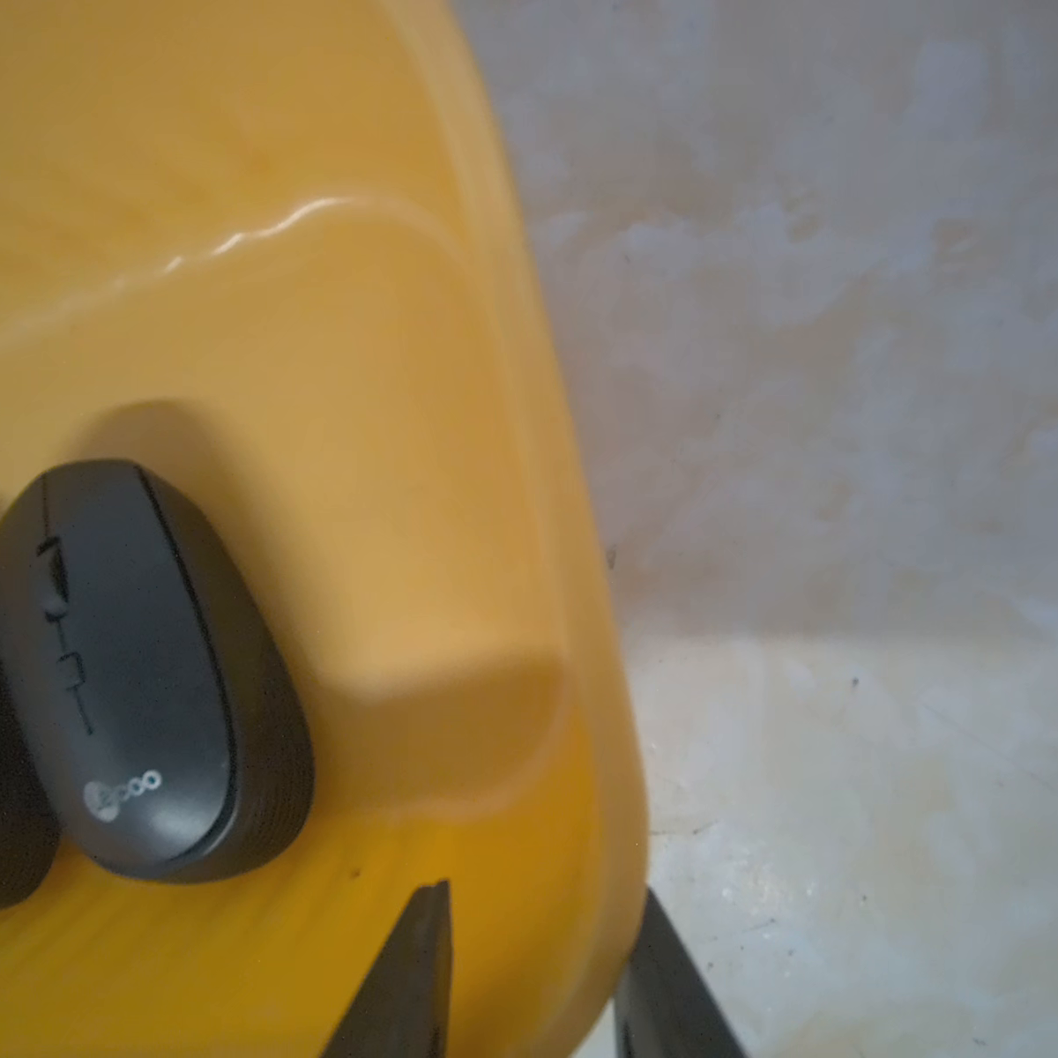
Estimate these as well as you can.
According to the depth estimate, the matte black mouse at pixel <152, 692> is 12.6 cm from the camera.
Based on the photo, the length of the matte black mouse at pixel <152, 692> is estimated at 9.2 cm.
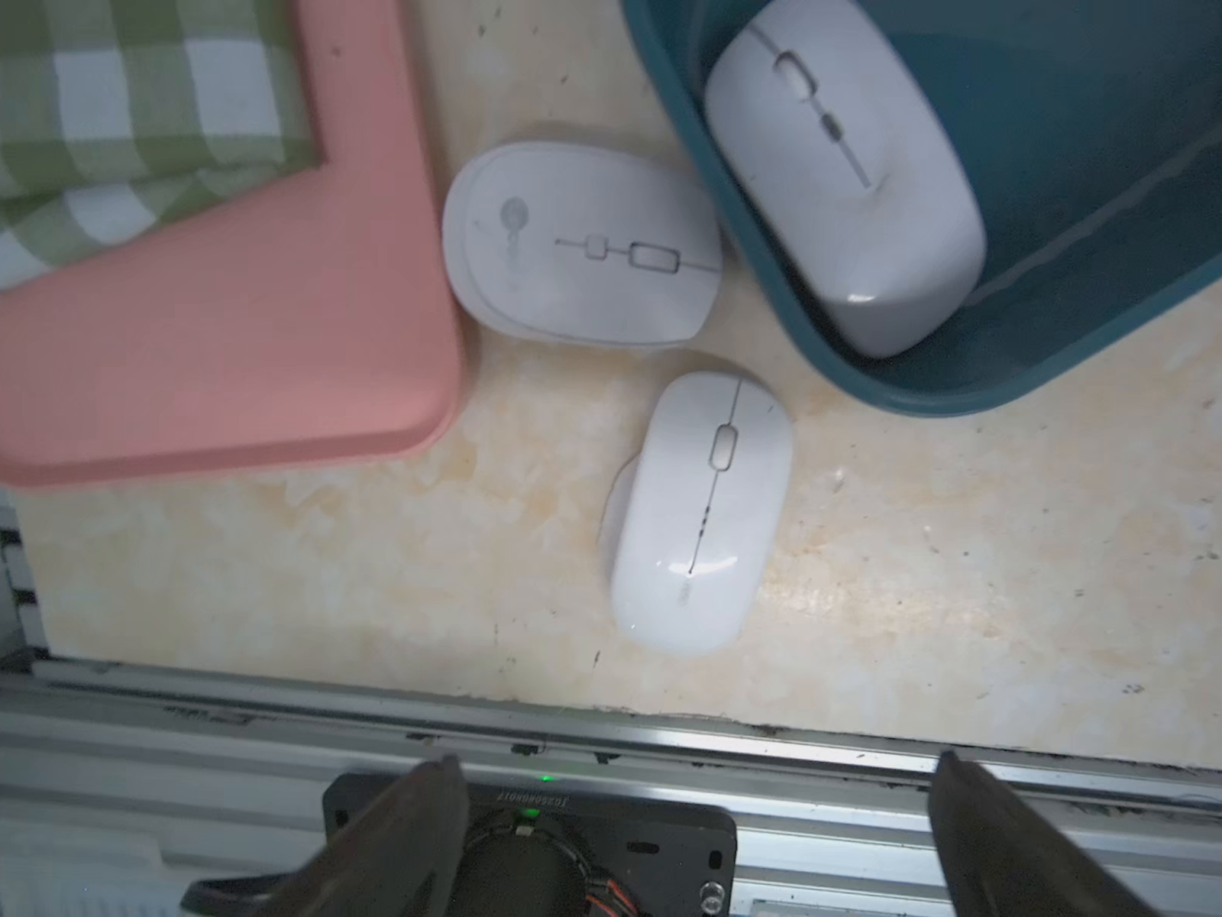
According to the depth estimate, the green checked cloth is 16.5 cm from the camera.
